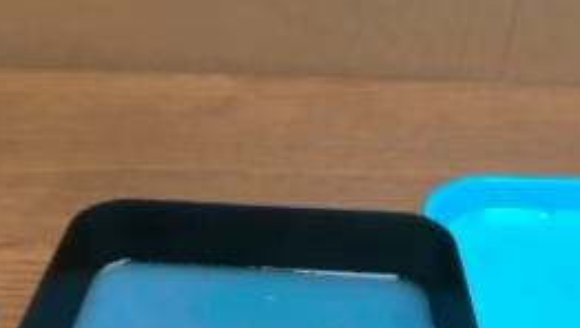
Depth to the point at x=499, y=291, please.
37.8 cm
Who's closer to the camera, the point at x=355, y=25 or the point at x=218, y=191?
the point at x=218, y=191
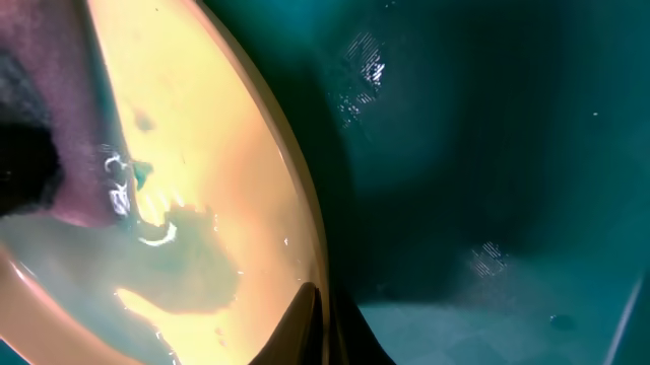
Depth to the point at x=323, y=74, please.
7.7 cm
Who's closer to the camera, the point at x=169, y=94 or the point at x=20, y=239?
the point at x=169, y=94
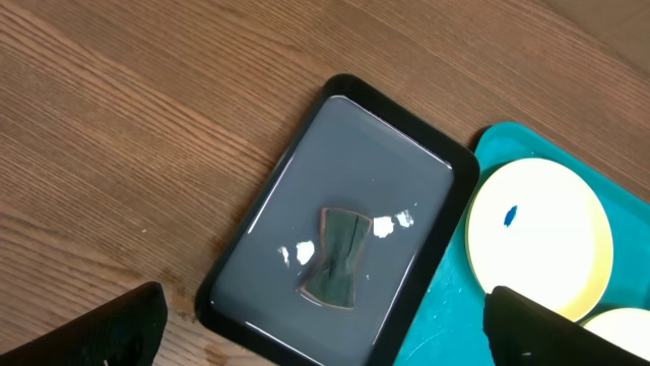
Depth to the point at x=110, y=203, please.
31.0 cm
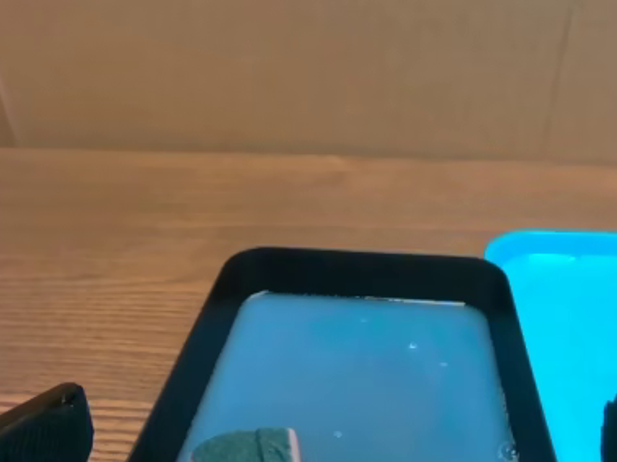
Depth to the point at x=72, y=427, please.
9.3 cm
